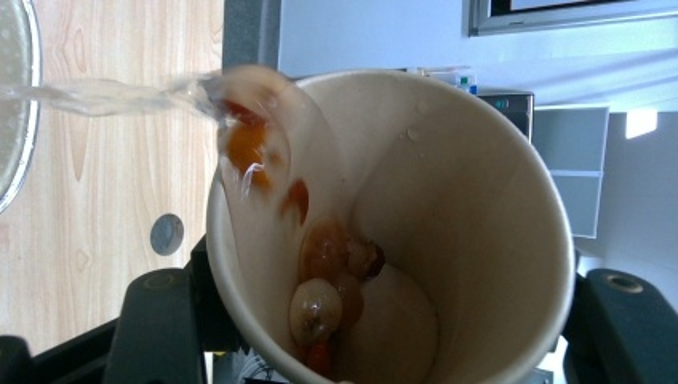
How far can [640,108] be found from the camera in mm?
1643

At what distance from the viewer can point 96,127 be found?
1.061 ft

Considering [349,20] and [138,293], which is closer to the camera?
[138,293]

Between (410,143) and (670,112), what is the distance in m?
2.10

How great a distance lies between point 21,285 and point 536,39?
1517mm

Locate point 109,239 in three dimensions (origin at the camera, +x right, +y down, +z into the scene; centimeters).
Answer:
(-22.5, 4.6, 34.0)

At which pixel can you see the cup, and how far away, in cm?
(448, 199), 11.8 cm

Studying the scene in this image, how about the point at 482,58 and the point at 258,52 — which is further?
the point at 258,52

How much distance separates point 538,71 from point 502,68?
14.6 cm

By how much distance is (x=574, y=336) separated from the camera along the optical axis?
7.0 centimetres

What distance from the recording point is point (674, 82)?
1.34 metres

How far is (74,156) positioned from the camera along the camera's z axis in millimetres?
306

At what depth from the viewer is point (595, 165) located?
1740mm

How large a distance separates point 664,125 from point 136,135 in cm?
209.9

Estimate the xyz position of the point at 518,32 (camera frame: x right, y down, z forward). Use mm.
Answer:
(665, -585, 1267)

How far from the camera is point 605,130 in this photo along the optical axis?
1.71 metres

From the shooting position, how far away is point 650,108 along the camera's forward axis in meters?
1.63

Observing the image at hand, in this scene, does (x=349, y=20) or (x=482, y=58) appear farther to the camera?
(x=349, y=20)
